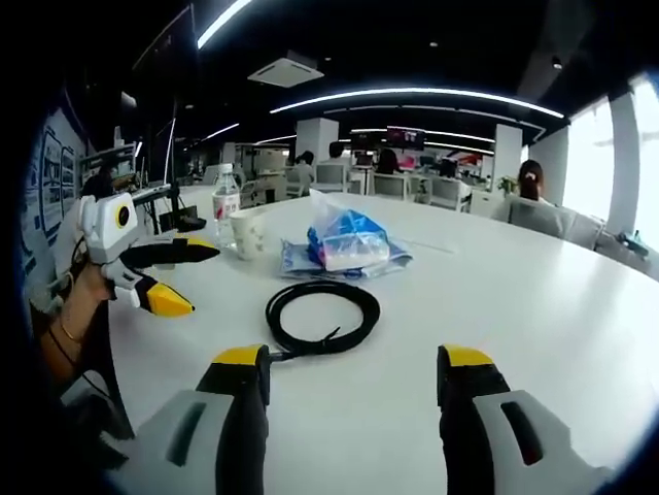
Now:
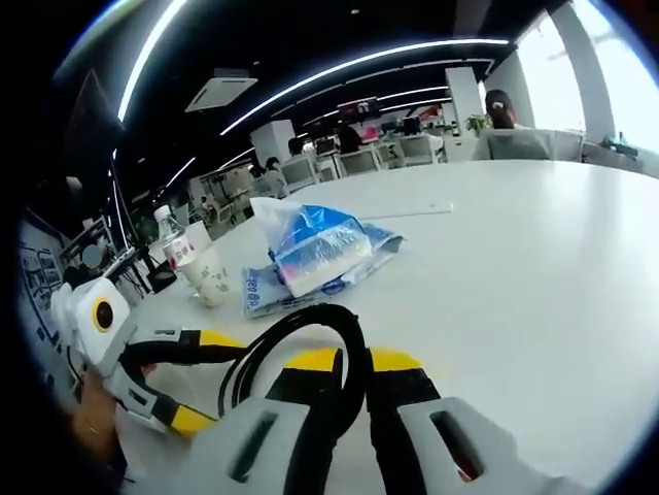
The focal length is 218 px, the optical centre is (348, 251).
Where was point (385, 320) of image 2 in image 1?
[385, 305]
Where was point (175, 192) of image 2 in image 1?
[207, 149]
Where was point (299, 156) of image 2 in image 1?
[336, 160]
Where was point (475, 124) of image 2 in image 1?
[506, 185]
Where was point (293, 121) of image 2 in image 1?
[341, 125]
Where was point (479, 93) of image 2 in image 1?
[521, 156]
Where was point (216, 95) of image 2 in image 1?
[281, 74]
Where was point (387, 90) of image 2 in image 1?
[437, 126]
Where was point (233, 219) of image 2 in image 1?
[254, 195]
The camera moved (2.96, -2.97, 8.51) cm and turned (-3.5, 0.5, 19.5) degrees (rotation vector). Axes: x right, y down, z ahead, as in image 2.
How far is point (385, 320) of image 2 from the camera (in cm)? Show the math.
In image 1: (385, 305)
Lens distortion: small
With the camera's turn undone = (385, 305) rotated by (3.5, -0.5, -19.5) degrees = (396, 276)
Shift in y = 276 − 320 = -44 px
Pixels from centre = 276 − 251 = 25 px
Depth = (focal length × move down − pixels from centre × move ahead) / shift = (218 × (-2.97) − 25 × 8.51) / (-44) = (-647.46 − 212.75) / (-44) = -860.21 / (-44) = 19.6 cm
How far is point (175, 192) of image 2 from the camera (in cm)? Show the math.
In image 1: (207, 149)
Lens distortion: too large to triangulate
Estimated depth ≈ 380.6 cm
